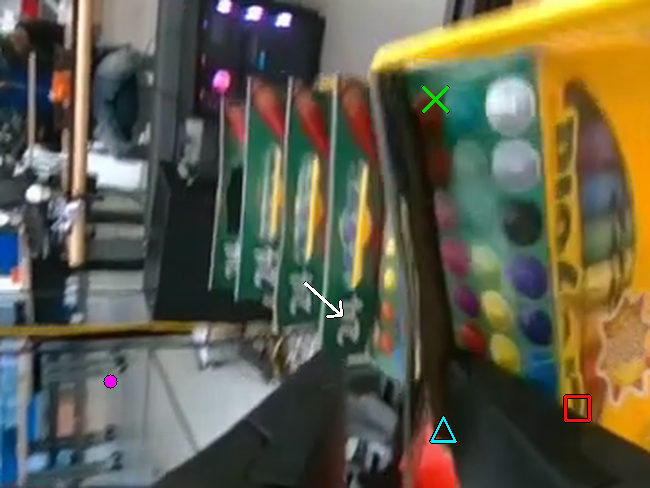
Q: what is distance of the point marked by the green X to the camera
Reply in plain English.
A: The picture puts the point marked by the green X at a depth of 96 millimeters.
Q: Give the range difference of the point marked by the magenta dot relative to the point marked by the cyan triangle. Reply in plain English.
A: The camera's distance to the point marked by the magenta dot is greater than its distance to the point marked by the cyan triangle by 4296 millimeters.
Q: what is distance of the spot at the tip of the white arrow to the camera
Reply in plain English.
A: Looking through the camera, the spot at the tip of the white arrow is about 116 millimeters away.
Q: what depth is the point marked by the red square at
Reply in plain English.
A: Seen from the camera, the point marked by the red square lies at a depth of 97 millimeters.
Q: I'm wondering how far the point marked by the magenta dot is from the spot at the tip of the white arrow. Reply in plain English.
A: The point marked by the magenta dot lies at a distance from the spot at the tip of the white arrow of about 4682 millimeters.
